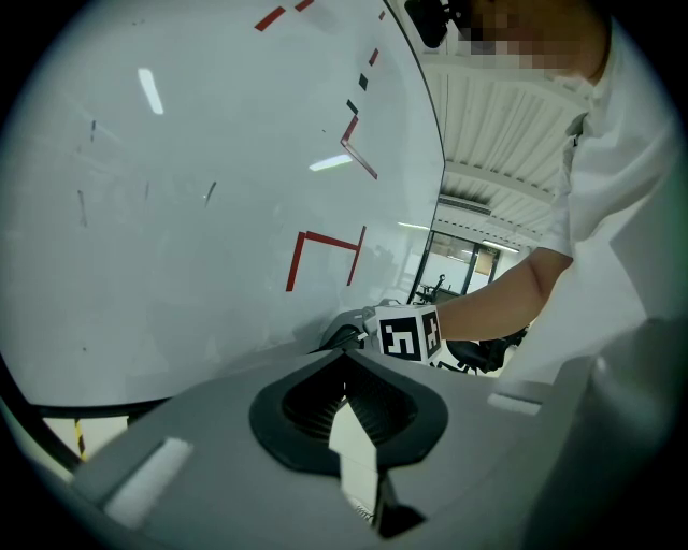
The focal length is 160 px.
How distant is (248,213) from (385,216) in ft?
0.987

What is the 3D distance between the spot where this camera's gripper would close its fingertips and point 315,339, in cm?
20.5

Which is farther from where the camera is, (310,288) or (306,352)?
(306,352)

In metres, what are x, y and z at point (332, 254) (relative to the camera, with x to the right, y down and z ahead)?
(-0.020, -0.031, 0.258)

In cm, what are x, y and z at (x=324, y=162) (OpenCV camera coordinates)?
(-2.7, -14.4, 18.6)

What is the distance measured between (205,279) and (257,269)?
0.054m

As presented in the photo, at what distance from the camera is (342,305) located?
0.332 metres

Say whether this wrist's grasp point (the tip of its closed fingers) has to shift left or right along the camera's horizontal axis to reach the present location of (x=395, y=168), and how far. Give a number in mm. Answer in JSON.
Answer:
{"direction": "right", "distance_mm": 108}

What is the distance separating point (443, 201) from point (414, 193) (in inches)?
130.65

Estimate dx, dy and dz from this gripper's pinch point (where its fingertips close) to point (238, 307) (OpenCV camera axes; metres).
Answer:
(-0.126, -0.015, 0.048)

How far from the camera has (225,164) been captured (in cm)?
10.6

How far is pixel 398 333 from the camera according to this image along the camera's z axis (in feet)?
0.607

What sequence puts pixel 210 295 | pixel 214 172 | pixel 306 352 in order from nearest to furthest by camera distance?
pixel 214 172 < pixel 210 295 < pixel 306 352

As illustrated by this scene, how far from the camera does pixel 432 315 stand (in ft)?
0.629

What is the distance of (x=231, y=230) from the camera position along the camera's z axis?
132 mm

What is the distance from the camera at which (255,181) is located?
0.435 ft

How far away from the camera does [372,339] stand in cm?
22.8

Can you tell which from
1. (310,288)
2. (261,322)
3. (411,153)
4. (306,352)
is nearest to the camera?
(261,322)

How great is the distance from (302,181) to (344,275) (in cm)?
18.0

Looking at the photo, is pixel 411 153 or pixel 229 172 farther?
pixel 411 153

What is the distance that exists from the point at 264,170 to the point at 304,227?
0.269ft

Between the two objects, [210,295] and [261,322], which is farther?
[261,322]

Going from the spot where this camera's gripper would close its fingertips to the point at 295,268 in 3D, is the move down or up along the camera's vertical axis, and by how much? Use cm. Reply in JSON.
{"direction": "up", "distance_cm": 6.0}

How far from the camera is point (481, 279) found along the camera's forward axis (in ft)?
13.318

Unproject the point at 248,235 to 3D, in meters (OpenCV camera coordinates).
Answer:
(-0.096, -0.038, 0.147)

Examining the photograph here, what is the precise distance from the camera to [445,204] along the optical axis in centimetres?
294.8

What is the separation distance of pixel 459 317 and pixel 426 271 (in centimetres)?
496.4
